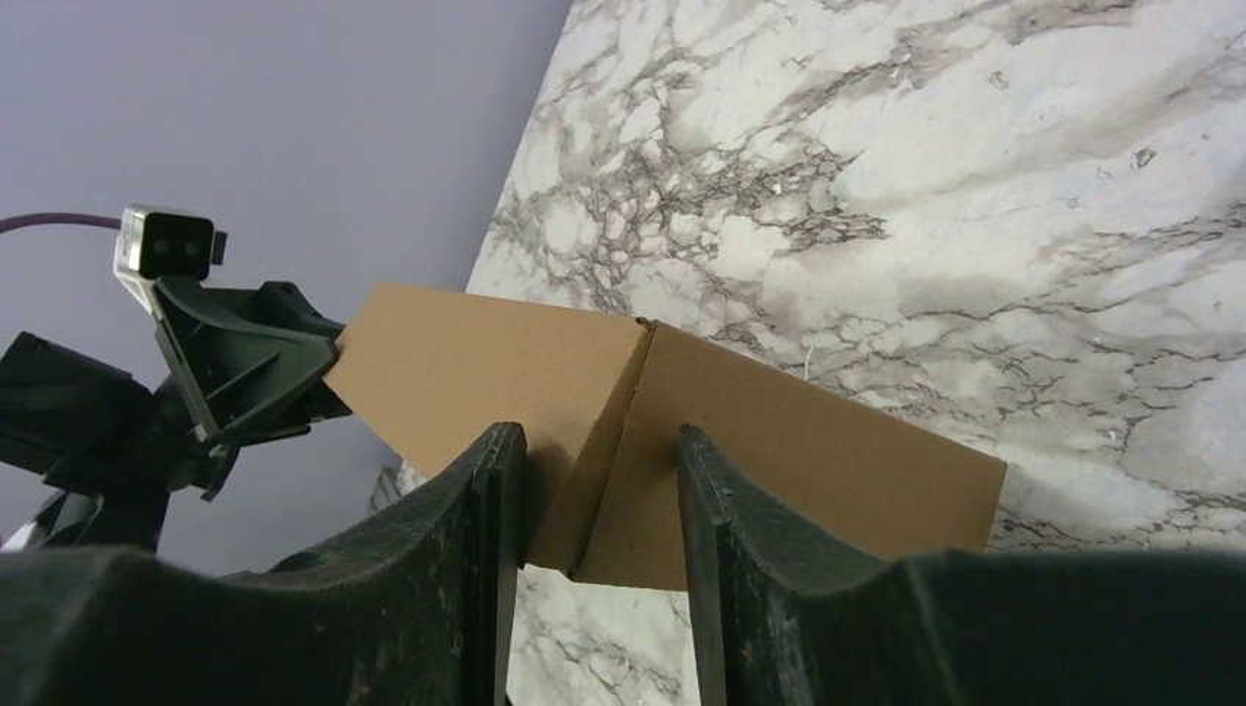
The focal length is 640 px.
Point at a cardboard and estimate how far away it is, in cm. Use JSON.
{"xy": [460, 361], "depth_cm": 21.5}
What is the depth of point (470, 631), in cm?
8.1
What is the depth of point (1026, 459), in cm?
23.9
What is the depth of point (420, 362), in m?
0.242
